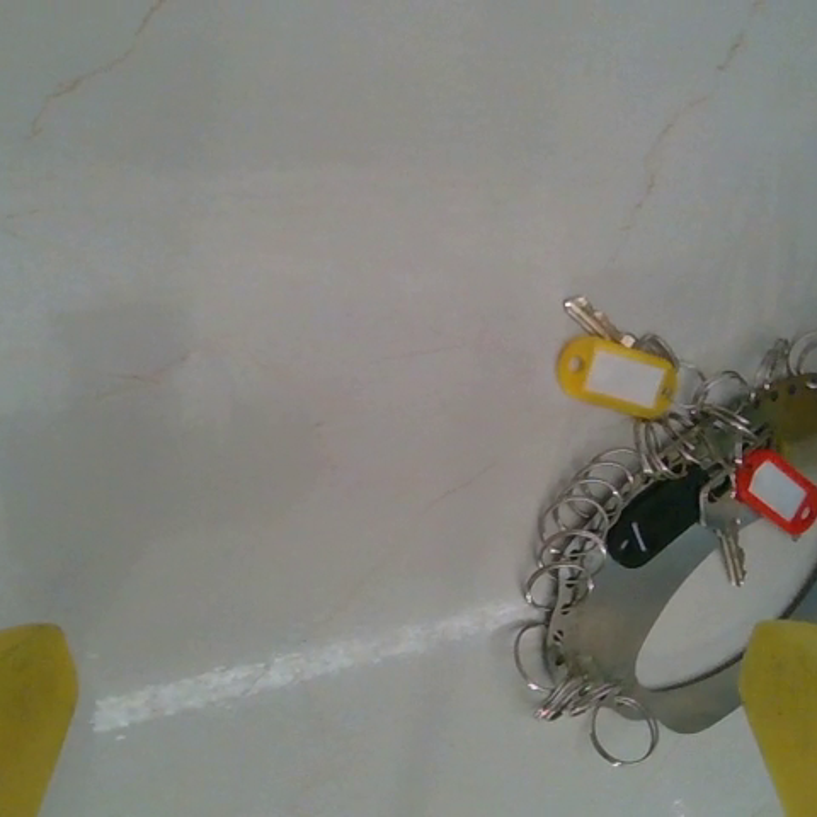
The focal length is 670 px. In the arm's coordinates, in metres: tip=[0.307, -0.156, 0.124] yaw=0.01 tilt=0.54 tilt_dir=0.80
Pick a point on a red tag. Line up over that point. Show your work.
Red tag: at (771, 485)
Spot straight below the gripper: (261, 506)
Gap right in the picture: about 0.196 m
Gap up in the picture: about -0.011 m (measured parallel to the ground, though from here the point appears above the landing spot)
Picture right, in the arm's axes = (cos(yaw), sin(yaw)) = (cos(0.01), sin(0.01)) = (1.000, 0.010)
Picture up, in the arm's axes = (-sin(yaw), cos(yaw)) = (-0.010, 1.000)
Move = gap right * picture right + gap up * picture up = 0.196 * (1.000, 0.010) + (-0.011) * (-0.010, 1.000) = (0.196, -0.009) m
New position = tip + move = (0.307, -0.156) + (0.196, -0.009) = (0.503, -0.165) m
Distance to move = sqrt(0.196^2 + (-0.009)^2) = 0.196 m
Lined up before the move (within 0.02 m)? 0.196 >= 0.02, so no
